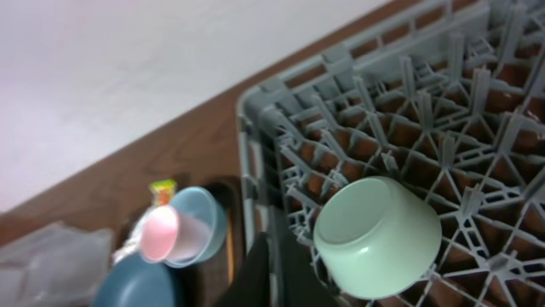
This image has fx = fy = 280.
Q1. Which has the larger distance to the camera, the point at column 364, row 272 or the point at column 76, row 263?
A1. The point at column 76, row 263, it's more distant.

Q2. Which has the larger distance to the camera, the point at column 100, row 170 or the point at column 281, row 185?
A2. The point at column 100, row 170, it's more distant.

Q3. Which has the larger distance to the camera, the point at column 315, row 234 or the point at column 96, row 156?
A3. The point at column 96, row 156, it's more distant.

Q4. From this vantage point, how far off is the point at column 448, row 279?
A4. 26.9 centimetres.

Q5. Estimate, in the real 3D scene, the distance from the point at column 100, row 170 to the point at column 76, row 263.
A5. I get 27.0 centimetres.

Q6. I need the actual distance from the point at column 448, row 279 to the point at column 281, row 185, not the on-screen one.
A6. Approximately 22.1 centimetres.

